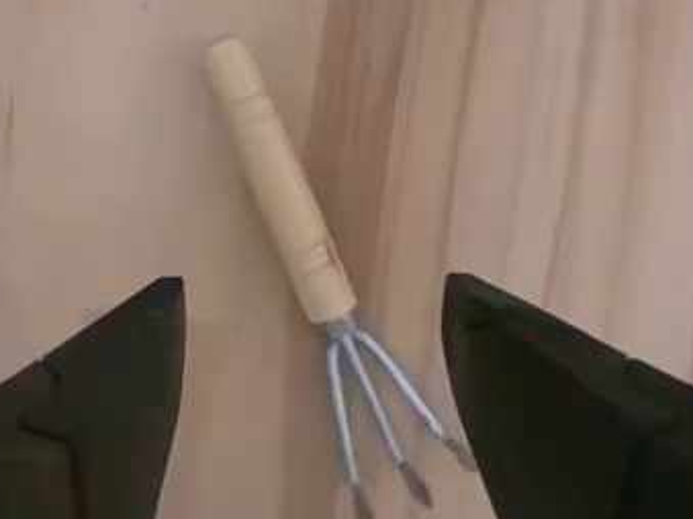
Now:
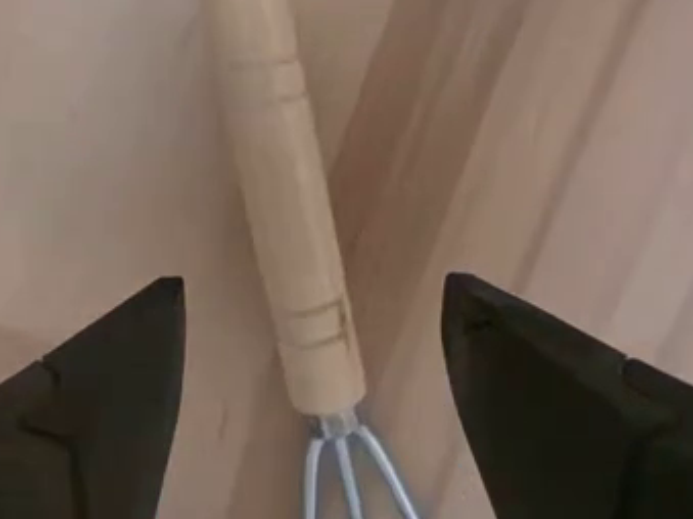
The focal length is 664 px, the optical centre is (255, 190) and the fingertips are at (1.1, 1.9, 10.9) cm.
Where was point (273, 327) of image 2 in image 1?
[285, 268]
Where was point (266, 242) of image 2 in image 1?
[269, 211]
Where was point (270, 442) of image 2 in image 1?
[303, 360]
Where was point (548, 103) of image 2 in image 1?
[434, 97]
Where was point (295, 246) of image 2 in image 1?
[288, 208]
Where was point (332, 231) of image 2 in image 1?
[311, 196]
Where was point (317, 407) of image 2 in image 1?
[325, 316]
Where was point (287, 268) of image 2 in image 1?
[285, 224]
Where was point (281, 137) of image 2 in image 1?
[266, 142]
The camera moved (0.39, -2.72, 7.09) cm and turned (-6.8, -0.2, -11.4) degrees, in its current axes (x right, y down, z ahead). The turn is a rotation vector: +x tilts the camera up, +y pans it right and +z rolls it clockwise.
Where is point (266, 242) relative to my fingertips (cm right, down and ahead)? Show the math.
Same point in image 1: (269, 211)
Lens distortion: small
Without the rotation = (269, 211) rotated by (6.8, 0.2, 11.4) degrees = (275, 135)
Disparity in y = 135 − 242 = -107 px
Pixels from centre = 135 − 190 = -55 px
Depth = (focal length × move down − pixels from centre × move ahead) ÷ disparity = (664 × (-2.72) − (-55) × 7.09) ÷ (-107) = (-1806.08 − (-389.95)) ÷ (-107) = -1416.13 ÷ (-107) = 13.2 cm
Right of the camera = (x − centre x) × depth ÷ focal length = (266 − 255) × 13.2 ÷ 664 = 0.2 cm
Down from the camera = (y − centre y) × depth ÷ focal length = (242 − 190) × 13.2 ÷ 664 = 1.0 cm
Offset = (right, down, depth) − fingertips = (0.2, 1.0, 13.2) − (1.1, 1.9, 10.9) = (-0.9, -0.9, 2.3) cm
Between the fingers? no
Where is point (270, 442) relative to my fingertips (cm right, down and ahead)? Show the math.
Same point in image 1: (303, 360)
Lens distortion: small
Without the rotation = (303, 360) rotated by (6.8, 0.2, 11.4) degrees = (278, 285)
Disparity in y = 285 − 442 = -157 px
Pixels from centre = 285 − 190 = 95 px
Depth = (focal length × move down − pixels from centre × move ahead) ÷ disparity = (664 × (-2.72) − 95 × 7.09) ÷ (-157) = (-1806.08 − 673.55) ÷ (-157) = -2479.63 ÷ (-157) = 15.8 cm
Right of the camera = (x − centre x) × depth ÷ focal length = (270 − 255) × 15.8 ÷ 664 = 0.4 cm
Down from the camera = (y − centre y) × depth ÷ focal length = (442 − 190) × 15.8 ÷ 664 = 6.0 cm
Offset = (right, down, depth) − fingertips = (0.4, 6.0, 15.8) − (1.1, 1.9, 10.9) = (-0.7, 4.1, 4.9) cm
Between the fingers? no
